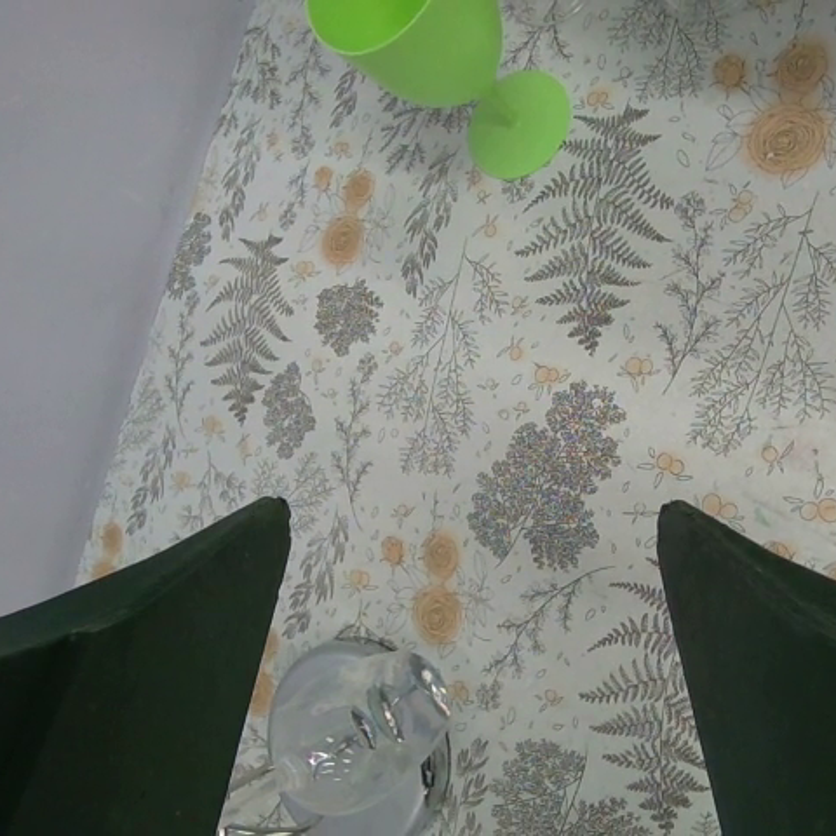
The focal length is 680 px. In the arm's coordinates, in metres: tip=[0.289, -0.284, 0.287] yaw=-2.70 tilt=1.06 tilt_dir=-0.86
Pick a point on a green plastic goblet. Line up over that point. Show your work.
Green plastic goblet: pixel (431, 51)
Spot straight below the gripper: (679, 512)
Gap right in the image ≈ -0.082 m
Gap up in the image ≈ 0.219 m
Image right, in the arm's axes = (cos(yaw), sin(yaw)) = (cos(-2.70), sin(-2.70)) = (-0.904, -0.427)
Image up, in the arm's axes = (-sin(yaw), cos(yaw)) = (0.427, -0.904)
Move = gap right × image right + gap up × image up = -0.082 × (-0.904, -0.427) + 0.219 × (0.427, -0.904) = (0.168, -0.163) m
New position = tip + move = (0.289, -0.284) + (0.168, -0.163) = (0.457, -0.447) m
Distance to move = √(0.168² + (-0.163)²) = 0.234 m
Lined up before the move (within 0.02 m)? 0.234 ≥ 0.02, so no
